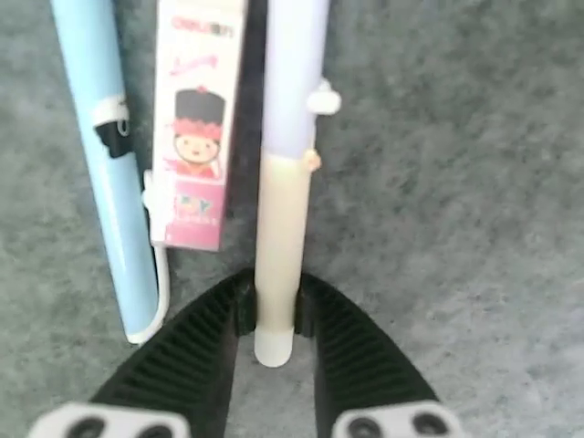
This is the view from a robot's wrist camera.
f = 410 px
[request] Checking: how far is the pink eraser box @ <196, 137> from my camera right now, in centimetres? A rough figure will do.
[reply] The camera is 9 cm from the pink eraser box @ <196, 137>.
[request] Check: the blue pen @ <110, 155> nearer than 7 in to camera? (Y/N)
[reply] Y
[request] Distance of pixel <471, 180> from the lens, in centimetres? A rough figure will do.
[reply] Maybe 11 cm.
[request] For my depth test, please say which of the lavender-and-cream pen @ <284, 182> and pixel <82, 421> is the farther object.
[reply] The lavender-and-cream pen @ <284, 182> is more distant.
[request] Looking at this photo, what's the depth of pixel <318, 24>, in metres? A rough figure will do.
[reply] Roughly 0.08 m from the viewpoint.
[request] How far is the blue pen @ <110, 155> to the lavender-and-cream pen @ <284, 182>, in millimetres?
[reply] The distance is about 40 mm.
